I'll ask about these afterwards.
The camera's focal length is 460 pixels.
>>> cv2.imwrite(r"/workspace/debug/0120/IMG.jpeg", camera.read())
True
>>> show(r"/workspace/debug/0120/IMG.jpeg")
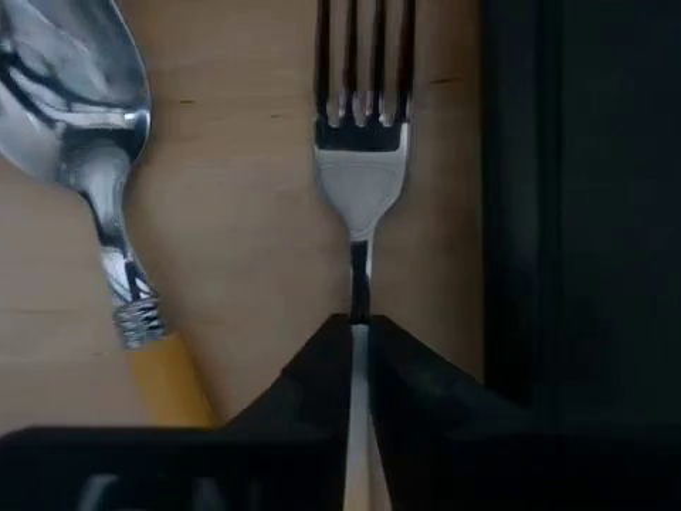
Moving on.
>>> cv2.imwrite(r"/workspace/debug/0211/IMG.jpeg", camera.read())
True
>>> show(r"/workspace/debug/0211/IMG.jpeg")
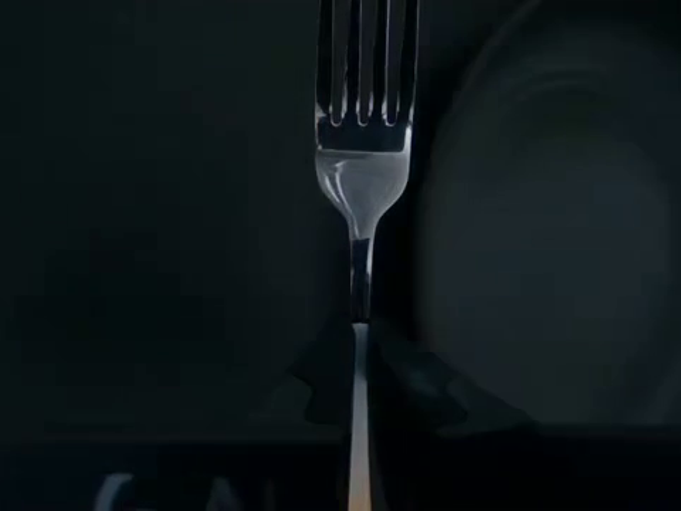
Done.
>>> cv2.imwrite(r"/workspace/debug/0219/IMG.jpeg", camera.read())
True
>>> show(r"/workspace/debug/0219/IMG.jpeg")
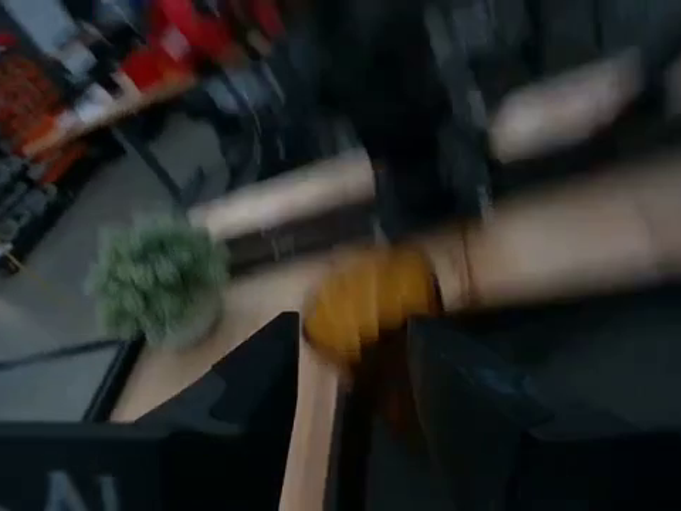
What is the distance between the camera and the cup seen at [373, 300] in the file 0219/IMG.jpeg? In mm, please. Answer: around 280 mm
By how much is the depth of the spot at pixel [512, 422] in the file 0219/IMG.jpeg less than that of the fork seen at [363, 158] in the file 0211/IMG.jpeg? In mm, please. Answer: 50 mm
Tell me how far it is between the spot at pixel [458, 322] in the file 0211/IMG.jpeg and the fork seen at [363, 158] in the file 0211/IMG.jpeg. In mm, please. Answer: around 126 mm
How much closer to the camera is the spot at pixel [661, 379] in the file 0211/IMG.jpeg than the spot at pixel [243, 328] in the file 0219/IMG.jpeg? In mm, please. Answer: 204 mm
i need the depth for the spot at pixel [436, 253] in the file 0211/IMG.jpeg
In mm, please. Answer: around 205 mm
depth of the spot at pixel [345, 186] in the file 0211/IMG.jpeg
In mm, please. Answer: around 113 mm
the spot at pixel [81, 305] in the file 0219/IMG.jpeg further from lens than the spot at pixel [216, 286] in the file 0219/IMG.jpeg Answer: yes
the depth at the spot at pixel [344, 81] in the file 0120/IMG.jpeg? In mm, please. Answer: around 101 mm
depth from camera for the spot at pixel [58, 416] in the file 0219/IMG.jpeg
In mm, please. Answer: around 1953 mm
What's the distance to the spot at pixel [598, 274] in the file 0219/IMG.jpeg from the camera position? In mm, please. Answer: around 359 mm
